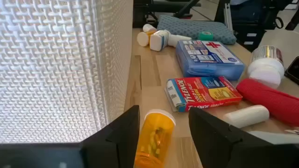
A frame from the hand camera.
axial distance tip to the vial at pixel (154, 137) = 8.1 cm
